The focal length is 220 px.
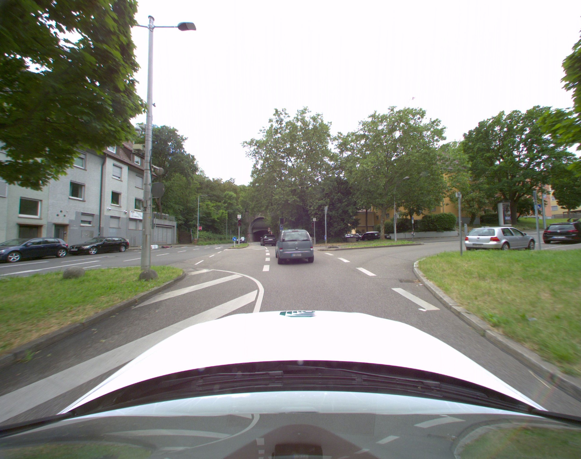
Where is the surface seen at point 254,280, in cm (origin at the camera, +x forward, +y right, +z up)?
(693, -129, -164)

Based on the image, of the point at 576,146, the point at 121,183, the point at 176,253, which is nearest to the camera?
the point at 576,146

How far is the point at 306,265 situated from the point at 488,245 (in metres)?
9.75

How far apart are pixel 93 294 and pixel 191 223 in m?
40.3

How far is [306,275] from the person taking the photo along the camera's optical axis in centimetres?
738

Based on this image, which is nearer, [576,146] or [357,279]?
[576,146]

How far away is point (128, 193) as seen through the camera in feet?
86.8

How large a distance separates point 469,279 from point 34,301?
9.56 metres

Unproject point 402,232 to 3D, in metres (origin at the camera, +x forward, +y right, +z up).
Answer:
(40.98, 20.24, -0.85)

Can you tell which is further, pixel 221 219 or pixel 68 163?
pixel 221 219

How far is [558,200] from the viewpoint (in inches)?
1981

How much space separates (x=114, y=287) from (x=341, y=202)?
24950mm

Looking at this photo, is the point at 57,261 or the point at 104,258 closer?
the point at 57,261

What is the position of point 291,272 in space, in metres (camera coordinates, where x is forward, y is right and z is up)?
(8.00, -0.12, -1.62)

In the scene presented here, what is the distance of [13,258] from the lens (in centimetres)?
1264

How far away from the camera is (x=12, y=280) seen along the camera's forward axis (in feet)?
21.1

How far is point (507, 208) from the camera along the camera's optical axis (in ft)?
111

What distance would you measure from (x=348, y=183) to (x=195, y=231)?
101 feet

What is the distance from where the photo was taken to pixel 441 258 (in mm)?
8431

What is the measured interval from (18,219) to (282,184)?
2442 cm

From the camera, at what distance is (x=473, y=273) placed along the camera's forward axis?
578cm

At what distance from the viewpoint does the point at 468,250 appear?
1116cm

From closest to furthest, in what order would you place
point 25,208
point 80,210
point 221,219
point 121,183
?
point 25,208 < point 80,210 < point 121,183 < point 221,219
